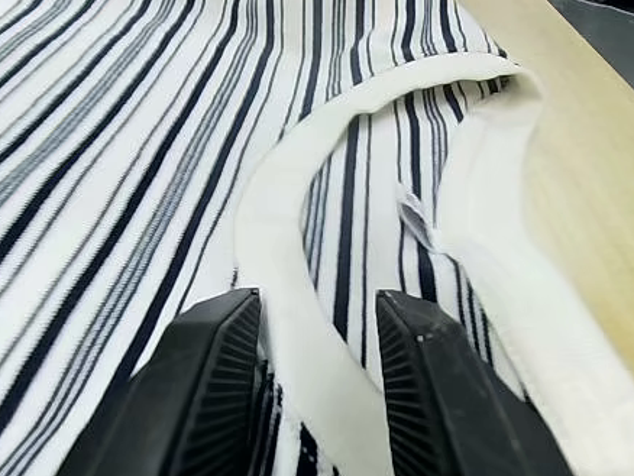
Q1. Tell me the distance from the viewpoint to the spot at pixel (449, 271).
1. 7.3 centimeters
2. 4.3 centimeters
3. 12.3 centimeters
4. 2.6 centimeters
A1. 3

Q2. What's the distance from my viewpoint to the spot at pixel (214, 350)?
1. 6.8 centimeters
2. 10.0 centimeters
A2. 1

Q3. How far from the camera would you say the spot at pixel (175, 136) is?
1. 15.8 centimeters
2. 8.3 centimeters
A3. 1

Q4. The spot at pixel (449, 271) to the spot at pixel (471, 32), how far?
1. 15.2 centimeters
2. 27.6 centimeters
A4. 1

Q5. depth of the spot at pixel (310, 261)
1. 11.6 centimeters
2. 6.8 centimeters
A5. 1

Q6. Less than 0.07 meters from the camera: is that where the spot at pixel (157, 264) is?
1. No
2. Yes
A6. 1

